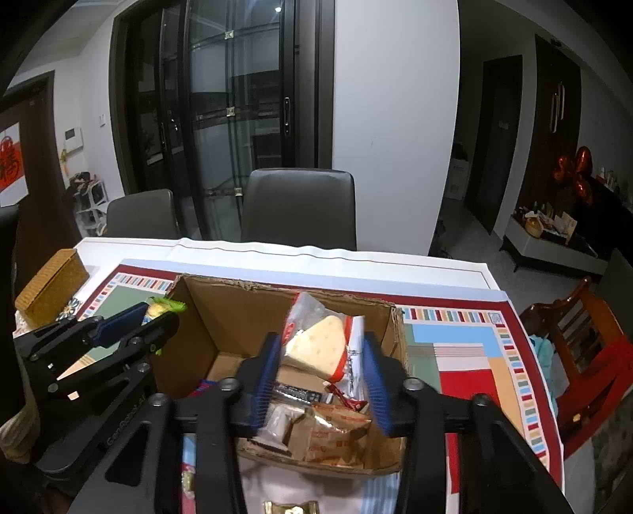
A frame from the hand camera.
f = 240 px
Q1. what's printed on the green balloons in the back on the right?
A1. the balloons are red, no print visible

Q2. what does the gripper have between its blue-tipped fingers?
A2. a clear and red snack packet with a pale, round-edged piece inside is between them, though it's not clear if it's gripped.

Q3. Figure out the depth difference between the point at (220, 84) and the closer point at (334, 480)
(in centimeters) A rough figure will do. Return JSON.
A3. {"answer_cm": 79}

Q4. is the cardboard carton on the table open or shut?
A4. it's open at the top.

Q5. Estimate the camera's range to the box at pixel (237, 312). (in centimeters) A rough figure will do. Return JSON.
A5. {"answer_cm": 26}

